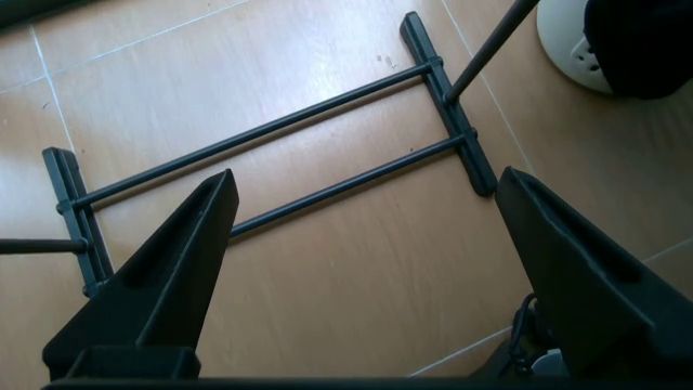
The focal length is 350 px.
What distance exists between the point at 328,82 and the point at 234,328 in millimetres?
503

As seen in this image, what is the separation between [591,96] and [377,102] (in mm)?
434

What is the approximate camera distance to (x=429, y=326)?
0.629 metres

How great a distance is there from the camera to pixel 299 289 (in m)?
0.644

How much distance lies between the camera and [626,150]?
676mm

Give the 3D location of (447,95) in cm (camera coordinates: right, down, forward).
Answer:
(19.9, -18.9, 66.2)

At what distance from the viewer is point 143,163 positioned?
2.245 ft

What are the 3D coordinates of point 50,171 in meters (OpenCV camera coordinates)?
(-0.553, -0.045, 0.656)

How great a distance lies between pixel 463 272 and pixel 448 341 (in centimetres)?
12.6

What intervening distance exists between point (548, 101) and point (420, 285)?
17.61 inches

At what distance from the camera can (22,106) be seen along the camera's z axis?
0.707 meters

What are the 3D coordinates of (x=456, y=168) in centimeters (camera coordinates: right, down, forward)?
(22.0, -5.3, 67.5)

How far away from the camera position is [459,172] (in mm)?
673

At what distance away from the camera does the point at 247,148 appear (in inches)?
26.97

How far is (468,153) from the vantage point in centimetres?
67.0

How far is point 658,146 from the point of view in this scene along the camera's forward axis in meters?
0.676

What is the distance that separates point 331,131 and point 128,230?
0.433 metres

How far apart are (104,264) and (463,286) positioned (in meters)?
0.667
